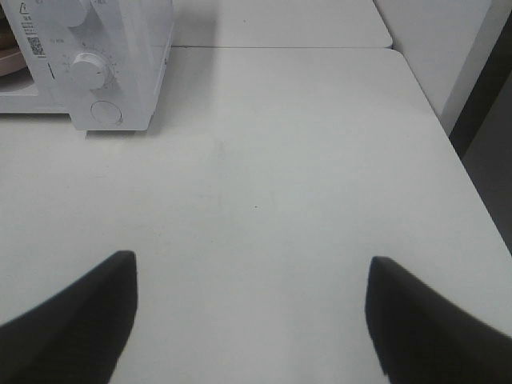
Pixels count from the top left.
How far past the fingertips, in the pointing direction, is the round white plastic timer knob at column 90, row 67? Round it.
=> 34 centimeters
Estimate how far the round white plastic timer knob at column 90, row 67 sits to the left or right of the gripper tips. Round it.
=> 17 centimeters left
